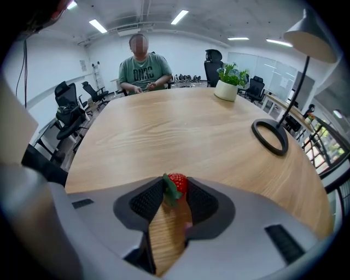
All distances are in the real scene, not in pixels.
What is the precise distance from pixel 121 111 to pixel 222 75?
477 millimetres

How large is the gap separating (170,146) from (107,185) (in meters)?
0.137

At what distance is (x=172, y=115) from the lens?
0.241 m

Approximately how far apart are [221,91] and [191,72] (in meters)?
5.271

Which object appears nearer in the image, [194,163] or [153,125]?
[194,163]

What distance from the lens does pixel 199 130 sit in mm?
192

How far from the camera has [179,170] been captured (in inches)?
5.00

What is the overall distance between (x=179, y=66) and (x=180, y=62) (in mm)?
220

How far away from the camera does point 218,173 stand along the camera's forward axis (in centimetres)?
12.1

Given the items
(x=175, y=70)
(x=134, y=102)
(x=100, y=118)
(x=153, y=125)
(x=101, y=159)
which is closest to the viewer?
(x=101, y=159)

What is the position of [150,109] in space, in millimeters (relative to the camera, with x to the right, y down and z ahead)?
(-90, -102, 274)

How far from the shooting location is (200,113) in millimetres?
249

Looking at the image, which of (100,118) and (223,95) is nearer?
(100,118)

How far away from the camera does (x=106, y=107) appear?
0.324 metres

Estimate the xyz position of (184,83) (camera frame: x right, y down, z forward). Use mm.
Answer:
(438, -3035, 4059)

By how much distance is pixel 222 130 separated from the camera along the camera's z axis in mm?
194

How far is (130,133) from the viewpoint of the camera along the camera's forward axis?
190 millimetres
